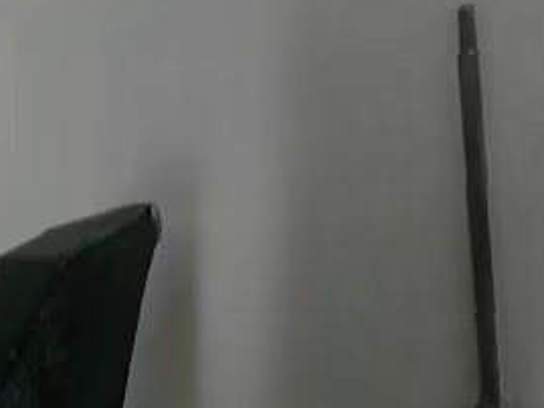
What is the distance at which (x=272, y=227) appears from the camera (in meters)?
0.126

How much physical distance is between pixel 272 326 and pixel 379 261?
0.064 feet

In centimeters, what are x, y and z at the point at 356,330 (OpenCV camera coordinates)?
(1.4, 2.0, 12.7)

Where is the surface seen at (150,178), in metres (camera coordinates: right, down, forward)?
(-0.018, -0.004, 0.125)

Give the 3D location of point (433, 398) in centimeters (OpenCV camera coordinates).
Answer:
(2.6, 3.1, 12.8)

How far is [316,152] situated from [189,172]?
0.065ft

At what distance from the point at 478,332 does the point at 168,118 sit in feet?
0.195

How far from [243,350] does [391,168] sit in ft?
0.120

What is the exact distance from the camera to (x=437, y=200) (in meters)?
0.125

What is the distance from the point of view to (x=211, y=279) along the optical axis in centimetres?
12.6

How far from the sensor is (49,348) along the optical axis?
0.073 m

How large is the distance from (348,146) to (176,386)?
0.046 metres

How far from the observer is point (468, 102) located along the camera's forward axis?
123 mm

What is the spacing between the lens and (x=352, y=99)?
0.406 feet

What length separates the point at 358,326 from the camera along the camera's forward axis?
0.127 m

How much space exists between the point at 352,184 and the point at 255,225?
0.016 meters

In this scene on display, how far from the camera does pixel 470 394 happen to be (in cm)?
12.8

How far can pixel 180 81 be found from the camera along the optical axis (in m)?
0.124
